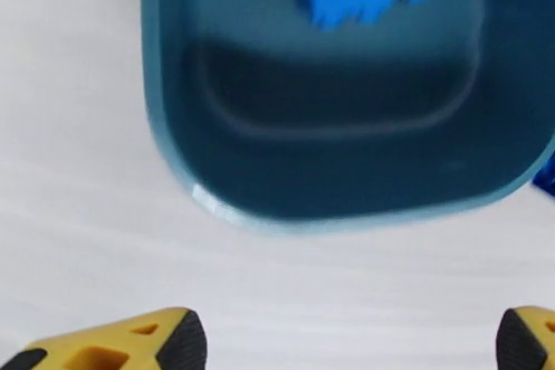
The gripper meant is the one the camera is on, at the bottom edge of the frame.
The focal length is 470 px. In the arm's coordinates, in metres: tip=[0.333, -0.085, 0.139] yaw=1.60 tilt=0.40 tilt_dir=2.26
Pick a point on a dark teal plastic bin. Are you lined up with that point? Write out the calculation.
Dark teal plastic bin: at (365, 204)
Going straight down, the gripper lands at: (277, 223)
Offset right in the picture ≈ 0.034 m
Offset up in the picture ≈ 0.000 m
Picture right, in the arm's axes = (cos(yaw), sin(yaw)) = (cos(1.60), sin(1.60)) = (-0.029, 1.000)
Picture up, in the arm's axes = (-sin(yaw), cos(yaw)) = (-1.000, -0.029)
Move = offset right × picture right + offset up × picture up = 0.034 × (-0.029, 1.000) + 0.000 × (-1.000, -0.029) = (-0.001, 0.034) m
Goal = tip + move = (0.333, -0.085) + (-0.001, 0.034) = (0.332, -0.051) m
Length of the move = √((-0.001)² + 0.034²) = 0.034 m
Lined up (within 0.02 m)? 0.034 ≥ 0.02, so no
